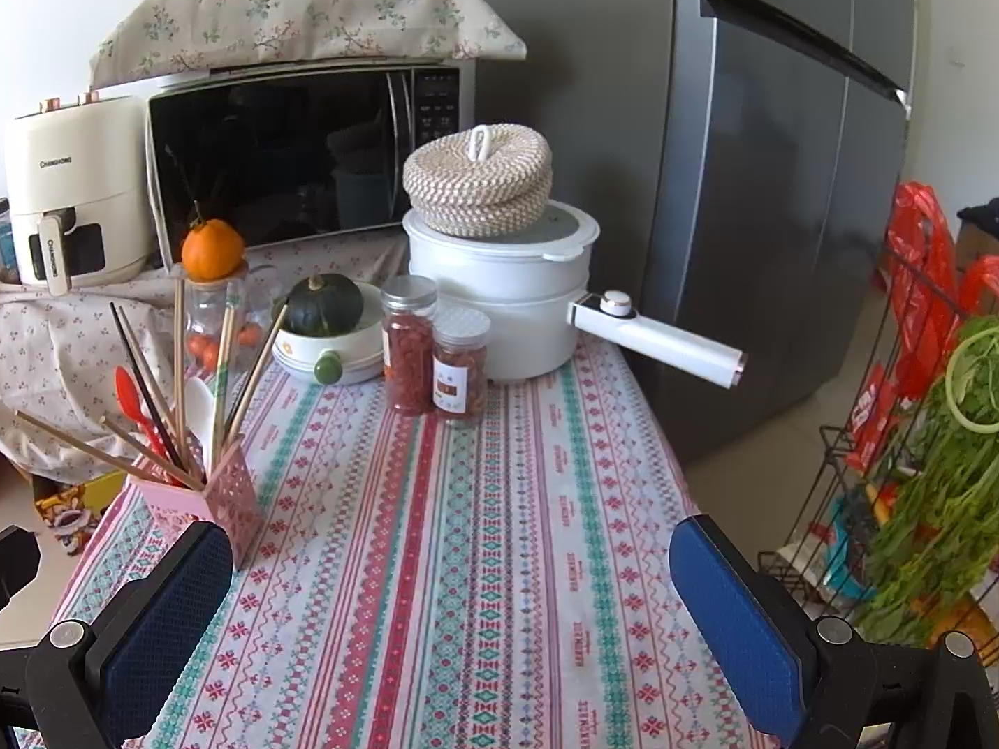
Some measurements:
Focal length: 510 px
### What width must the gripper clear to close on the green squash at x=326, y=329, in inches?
Roughly 3.7 in.

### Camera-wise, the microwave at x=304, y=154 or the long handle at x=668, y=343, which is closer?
Should be the long handle.

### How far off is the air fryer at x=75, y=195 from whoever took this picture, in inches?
I'd say 22.2 in.

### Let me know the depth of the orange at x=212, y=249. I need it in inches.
The camera is 22.0 in from the orange at x=212, y=249.

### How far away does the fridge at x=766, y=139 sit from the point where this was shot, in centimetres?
Roughly 59.0 cm from the viewpoint.

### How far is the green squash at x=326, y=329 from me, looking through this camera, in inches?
Maybe 23.4 in.

